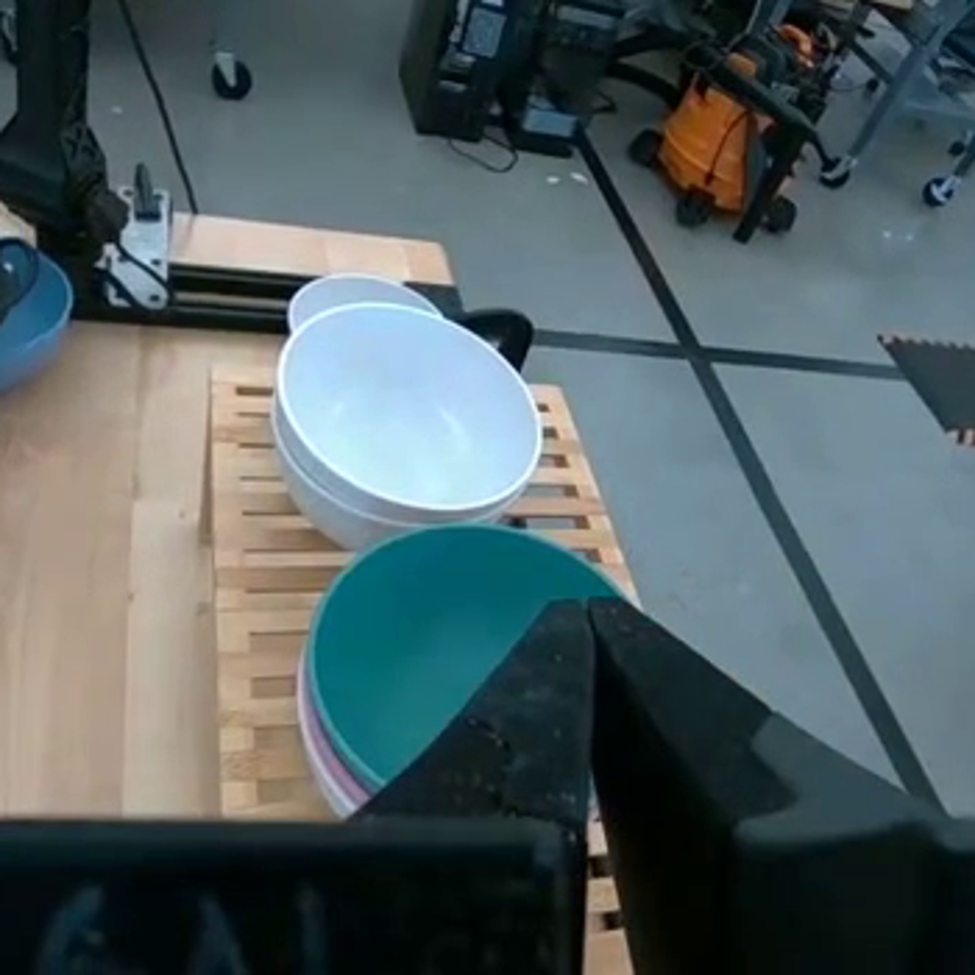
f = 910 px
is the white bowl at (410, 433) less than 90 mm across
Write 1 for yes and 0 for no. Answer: 0
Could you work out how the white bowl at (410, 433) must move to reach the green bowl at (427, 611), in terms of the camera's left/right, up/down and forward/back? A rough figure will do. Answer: right 18 mm, down 89 mm, back 118 mm
